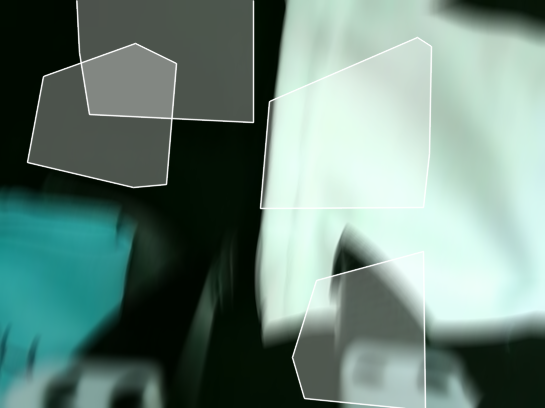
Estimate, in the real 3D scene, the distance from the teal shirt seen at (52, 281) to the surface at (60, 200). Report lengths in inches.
1.2 inches.
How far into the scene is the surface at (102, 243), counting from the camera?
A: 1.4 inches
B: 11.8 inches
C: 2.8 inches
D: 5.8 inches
D
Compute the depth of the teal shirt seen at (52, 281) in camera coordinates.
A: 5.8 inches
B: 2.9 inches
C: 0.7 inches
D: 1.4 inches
A
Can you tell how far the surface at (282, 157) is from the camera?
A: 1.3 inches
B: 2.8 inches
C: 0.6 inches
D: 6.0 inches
D
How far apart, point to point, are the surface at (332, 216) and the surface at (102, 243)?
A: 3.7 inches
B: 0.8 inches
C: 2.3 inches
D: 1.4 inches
A
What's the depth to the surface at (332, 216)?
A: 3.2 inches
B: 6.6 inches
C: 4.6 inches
B
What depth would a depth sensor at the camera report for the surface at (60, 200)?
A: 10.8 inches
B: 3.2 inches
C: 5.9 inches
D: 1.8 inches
C
